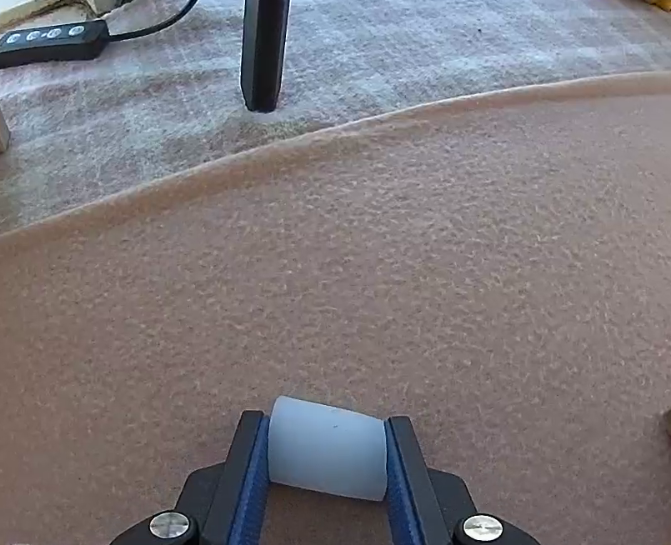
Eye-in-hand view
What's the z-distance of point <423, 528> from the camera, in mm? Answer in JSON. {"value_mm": 78}
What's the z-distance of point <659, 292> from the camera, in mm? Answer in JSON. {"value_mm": 164}
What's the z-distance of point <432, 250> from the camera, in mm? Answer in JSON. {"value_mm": 168}
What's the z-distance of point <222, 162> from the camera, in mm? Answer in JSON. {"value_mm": 185}
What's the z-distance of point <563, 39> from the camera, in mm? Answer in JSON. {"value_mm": 260}
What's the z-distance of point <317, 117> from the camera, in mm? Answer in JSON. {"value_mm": 204}
